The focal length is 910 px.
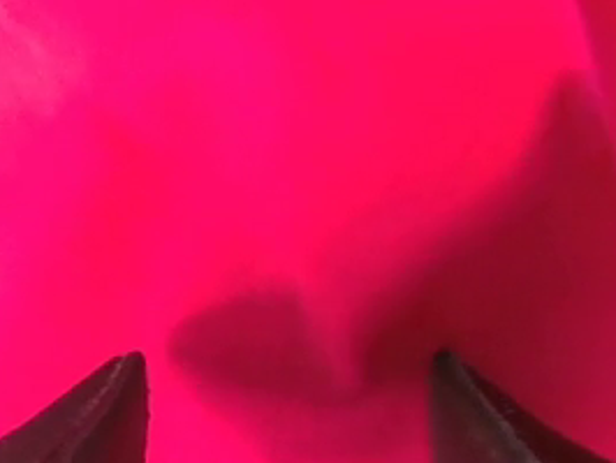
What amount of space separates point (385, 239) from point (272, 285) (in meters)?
0.021

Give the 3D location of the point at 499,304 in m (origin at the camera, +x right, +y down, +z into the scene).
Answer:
(0.030, 0.012, 0.146)

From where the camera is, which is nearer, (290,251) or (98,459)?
(98,459)

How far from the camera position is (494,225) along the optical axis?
14.1 cm

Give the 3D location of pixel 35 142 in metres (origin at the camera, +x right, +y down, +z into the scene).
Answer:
(-0.046, -0.015, 0.152)

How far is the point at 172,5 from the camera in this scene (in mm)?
138

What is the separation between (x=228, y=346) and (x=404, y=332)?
1.22 inches

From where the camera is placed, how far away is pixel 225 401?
0.163 metres

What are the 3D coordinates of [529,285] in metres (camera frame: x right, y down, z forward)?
(0.035, 0.009, 0.144)

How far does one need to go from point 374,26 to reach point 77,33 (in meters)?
0.047

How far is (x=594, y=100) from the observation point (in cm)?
13.0

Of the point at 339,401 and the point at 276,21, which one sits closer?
the point at 276,21

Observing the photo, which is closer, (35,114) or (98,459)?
(98,459)

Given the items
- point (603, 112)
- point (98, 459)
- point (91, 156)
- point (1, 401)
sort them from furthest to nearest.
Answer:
point (1, 401) → point (91, 156) → point (603, 112) → point (98, 459)

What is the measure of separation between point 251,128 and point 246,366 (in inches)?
1.70

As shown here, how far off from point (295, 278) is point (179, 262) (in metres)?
0.020

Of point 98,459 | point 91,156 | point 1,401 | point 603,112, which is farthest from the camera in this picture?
point 1,401

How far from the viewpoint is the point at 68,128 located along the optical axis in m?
0.150

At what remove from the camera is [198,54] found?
5.53 inches

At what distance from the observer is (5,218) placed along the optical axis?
6.26 inches

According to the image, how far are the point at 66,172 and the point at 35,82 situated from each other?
0.61 inches

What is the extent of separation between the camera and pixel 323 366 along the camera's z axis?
156mm

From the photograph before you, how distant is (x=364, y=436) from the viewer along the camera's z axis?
159mm
